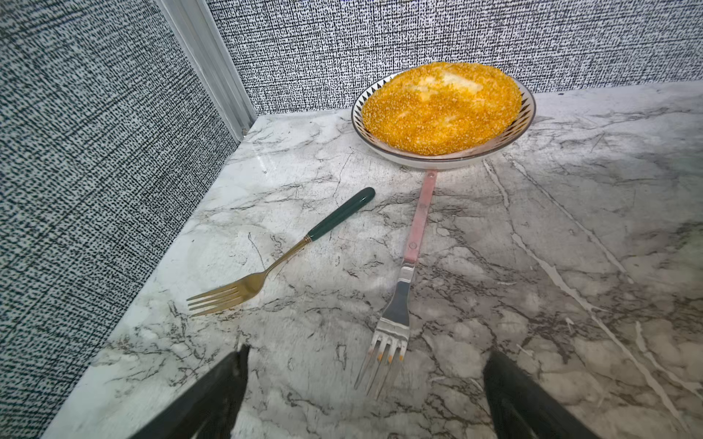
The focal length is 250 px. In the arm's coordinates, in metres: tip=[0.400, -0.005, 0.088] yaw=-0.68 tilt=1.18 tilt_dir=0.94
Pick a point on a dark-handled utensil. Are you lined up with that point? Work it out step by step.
Dark-handled utensil: pixel (238, 291)
Going straight down, the gripper lands at: (374, 395)
Gap right in the image ≈ -0.115 m
Gap up in the image ≈ 0.073 m
Image right, in the arm's axes = (cos(yaw), sin(yaw)) = (cos(-0.68), sin(-0.68)) = (0.778, -0.629)
Image up, in the arm's axes = (-sin(yaw), cos(yaw)) = (0.629, 0.778)
Move = gap right * image right + gap up * image up = -0.115 * (0.778, -0.629) + 0.073 * (0.629, 0.778) = (-0.044, 0.129) m
Target = tip + move = (0.400, -0.005) + (-0.044, 0.129) = (0.356, 0.124) m
Distance to move = sqrt((-0.044)^2 + 0.129^2) = 0.136 m
Lined up (within 0.02 m)? 0.136 >= 0.02, so no
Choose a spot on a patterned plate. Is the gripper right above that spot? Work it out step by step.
Patterned plate: pixel (457, 159)
Going straight down, the gripper lands at: (374, 395)
Gap right in the image ≈ 0.087 m
Gap up in the image ≈ 0.167 m
Image right, in the arm's axes = (cos(yaw), sin(yaw)) = (cos(-0.68), sin(-0.68)) = (0.778, -0.629)
Image up, in the arm's axes = (-sin(yaw), cos(yaw)) = (0.629, 0.778)
Move = gap right * image right + gap up * image up = 0.087 * (0.778, -0.629) + 0.167 * (0.629, 0.778) = (0.173, 0.075) m
Target = tip + move = (0.400, -0.005) + (0.173, 0.075) = (0.573, 0.070) m
Distance to move = sqrt(0.173^2 + 0.075^2) = 0.189 m
Lined up (within 0.02 m)? 0.189 >= 0.02, so no
